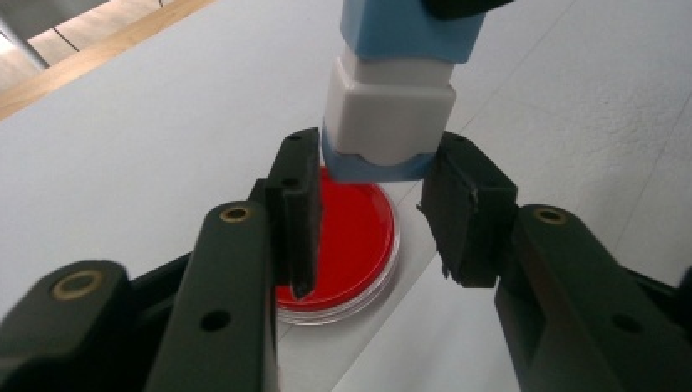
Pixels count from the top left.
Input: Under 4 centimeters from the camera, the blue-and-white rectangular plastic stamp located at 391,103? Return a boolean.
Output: False
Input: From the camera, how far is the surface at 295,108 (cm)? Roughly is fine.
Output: Around 25 centimeters
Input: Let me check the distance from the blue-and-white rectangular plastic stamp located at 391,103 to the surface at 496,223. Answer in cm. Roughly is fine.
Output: Around 4 centimeters
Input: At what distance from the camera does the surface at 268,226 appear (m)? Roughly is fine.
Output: Around 0.08 meters
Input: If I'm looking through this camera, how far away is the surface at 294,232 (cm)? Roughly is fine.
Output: Around 8 centimeters
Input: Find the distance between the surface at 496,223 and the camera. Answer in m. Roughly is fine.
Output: Around 0.08 meters
